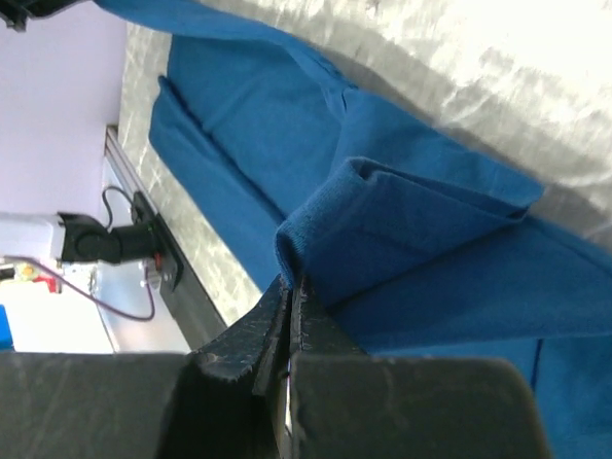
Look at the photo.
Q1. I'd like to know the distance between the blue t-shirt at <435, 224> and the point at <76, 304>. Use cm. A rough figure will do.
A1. about 150 cm

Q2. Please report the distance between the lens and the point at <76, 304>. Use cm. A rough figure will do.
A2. about 139 cm

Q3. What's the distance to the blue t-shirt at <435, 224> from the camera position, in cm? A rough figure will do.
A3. about 18 cm

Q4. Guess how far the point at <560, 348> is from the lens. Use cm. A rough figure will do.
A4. about 23 cm

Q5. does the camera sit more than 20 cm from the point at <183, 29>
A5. yes

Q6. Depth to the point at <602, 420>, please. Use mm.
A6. about 218 mm

